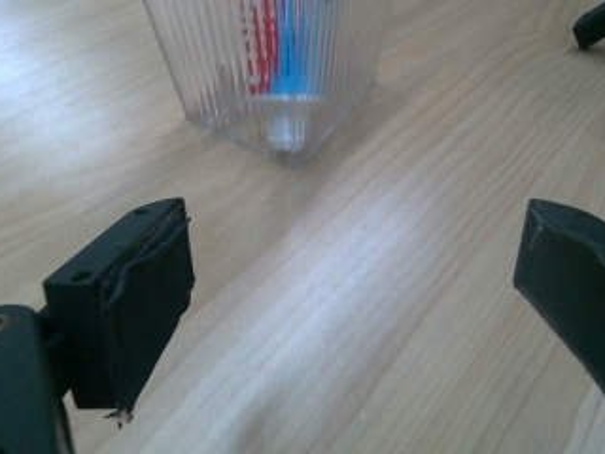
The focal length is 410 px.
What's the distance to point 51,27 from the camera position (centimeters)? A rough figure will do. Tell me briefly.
Seen from the camera, point 51,27 lies at a depth of 30 centimeters.
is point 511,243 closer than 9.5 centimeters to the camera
Nope
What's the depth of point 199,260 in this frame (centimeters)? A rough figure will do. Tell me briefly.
The distance from the camera to point 199,260 is 19 centimeters.
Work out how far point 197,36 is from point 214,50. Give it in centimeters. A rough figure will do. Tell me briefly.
Measured in 3D, the distance from point 197,36 to point 214,50 is 1 centimeter.
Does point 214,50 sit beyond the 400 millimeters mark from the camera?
Nope
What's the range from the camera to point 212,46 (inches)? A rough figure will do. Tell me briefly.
From the lens, point 212,46 is about 7 inches away.
